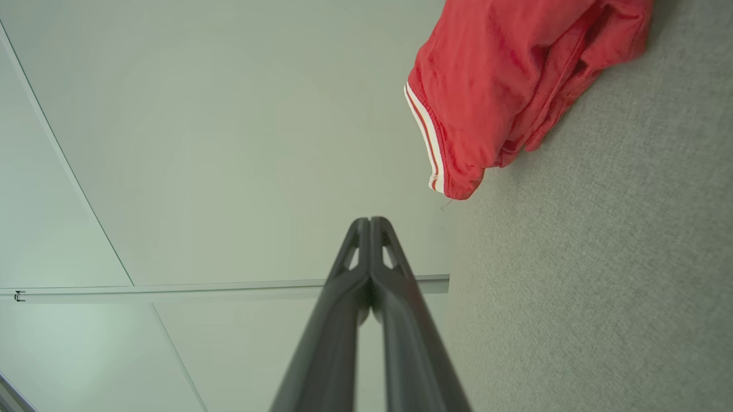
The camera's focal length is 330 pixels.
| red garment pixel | <519, 63> |
